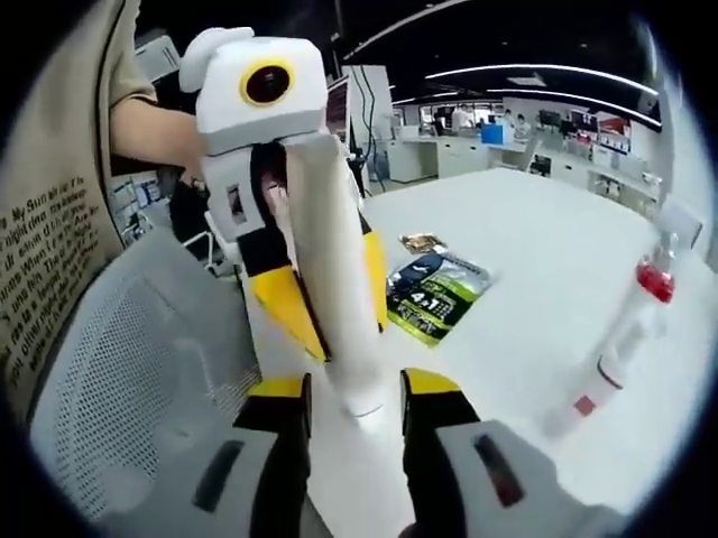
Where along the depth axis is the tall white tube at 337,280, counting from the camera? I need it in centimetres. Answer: 8.9 centimetres
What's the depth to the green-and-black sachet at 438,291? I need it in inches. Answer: 10.9 inches
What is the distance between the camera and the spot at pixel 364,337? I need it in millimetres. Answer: 101 millimetres
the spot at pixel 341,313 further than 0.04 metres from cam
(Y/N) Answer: Y
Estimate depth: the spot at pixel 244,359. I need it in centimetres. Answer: 23.5 centimetres
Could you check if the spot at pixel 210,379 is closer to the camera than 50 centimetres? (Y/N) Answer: Y
